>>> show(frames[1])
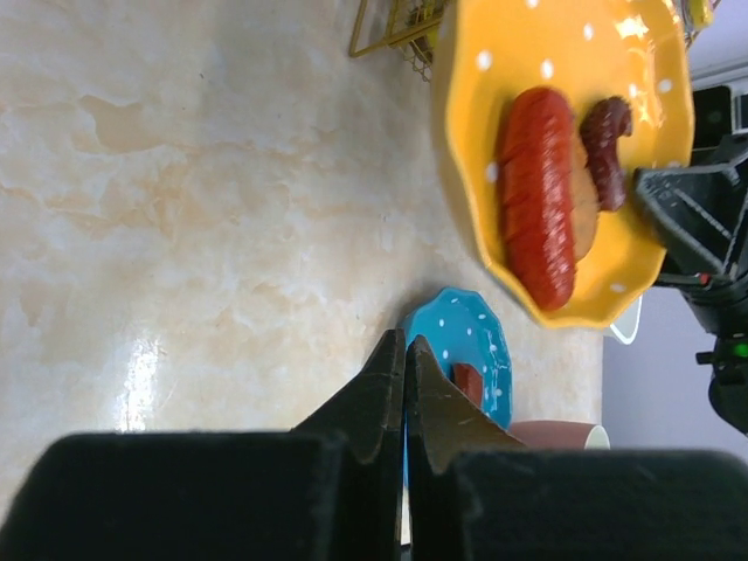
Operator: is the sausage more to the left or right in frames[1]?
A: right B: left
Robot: A
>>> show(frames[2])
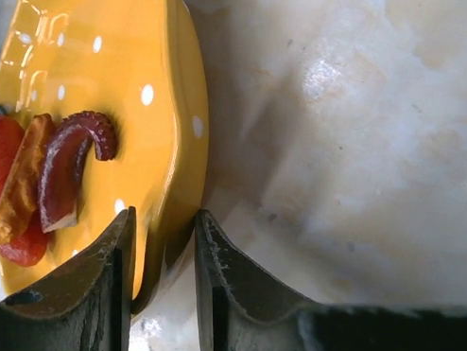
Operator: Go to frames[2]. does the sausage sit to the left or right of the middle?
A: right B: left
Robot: B
